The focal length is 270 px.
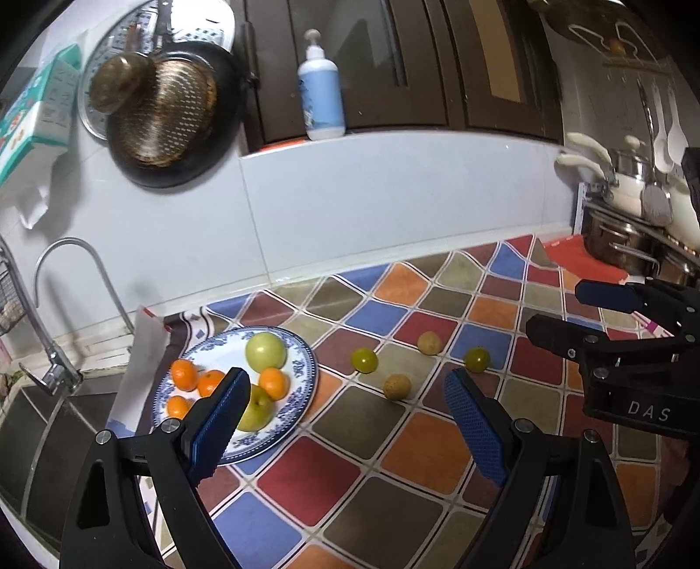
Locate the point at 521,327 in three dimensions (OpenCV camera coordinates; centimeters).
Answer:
(23.1, 4.0, 30.1)

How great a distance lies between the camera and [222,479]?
0.185 m

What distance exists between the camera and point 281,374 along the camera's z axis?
269 millimetres

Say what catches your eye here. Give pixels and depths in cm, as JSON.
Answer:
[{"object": "blue-patterned plate", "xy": [302, 350], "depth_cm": 31.5}, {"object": "pan", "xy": [174, 117], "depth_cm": 22.8}]

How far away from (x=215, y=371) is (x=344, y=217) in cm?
27.8

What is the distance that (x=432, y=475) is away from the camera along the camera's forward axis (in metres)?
0.174

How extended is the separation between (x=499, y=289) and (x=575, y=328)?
323 mm

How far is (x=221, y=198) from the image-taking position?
33.7 cm

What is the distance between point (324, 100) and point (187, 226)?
27.2 centimetres

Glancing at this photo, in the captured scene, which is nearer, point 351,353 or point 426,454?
point 426,454

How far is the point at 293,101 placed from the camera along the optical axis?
1.122 feet

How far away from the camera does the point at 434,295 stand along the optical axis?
1.317 ft

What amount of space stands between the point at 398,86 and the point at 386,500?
56.6 cm

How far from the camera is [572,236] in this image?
47.2 cm

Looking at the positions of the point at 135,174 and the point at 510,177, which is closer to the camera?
the point at 135,174

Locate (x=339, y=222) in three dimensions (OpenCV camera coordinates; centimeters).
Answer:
(-1.1, -11.3, 39.5)

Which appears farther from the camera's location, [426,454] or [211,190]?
[211,190]

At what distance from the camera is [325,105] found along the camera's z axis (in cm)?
31.0
